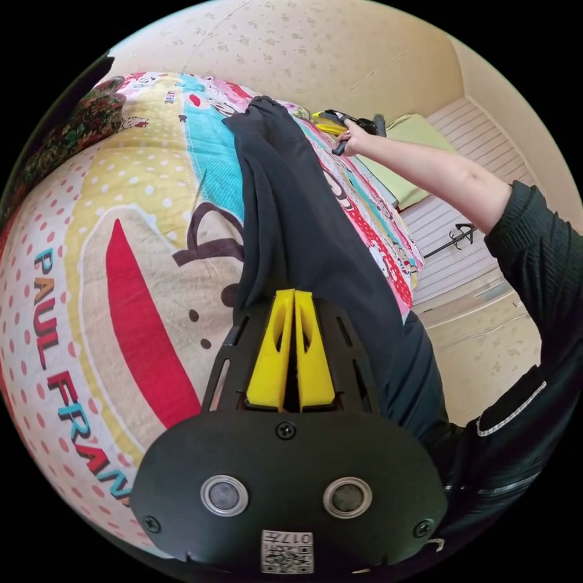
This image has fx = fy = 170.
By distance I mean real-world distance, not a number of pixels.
Point (163, 292) and point (228, 398) sit about 7.8 cm from each other.
Comparing point (203, 320) and point (407, 259), the more distant object is point (407, 259).
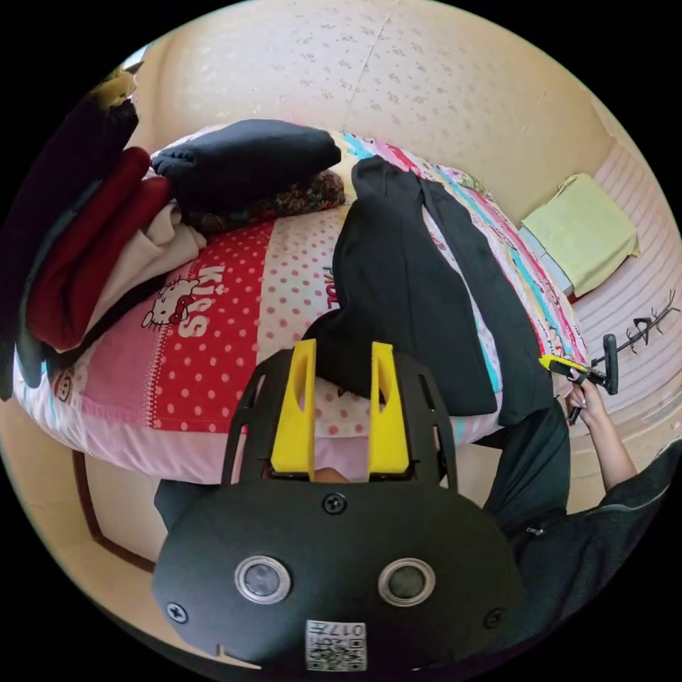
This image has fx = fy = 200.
Point (415, 228) and point (278, 286) sit about 38.3 cm from each other.
Comparing point (293, 323) and point (407, 310), the more distant object is point (407, 310).
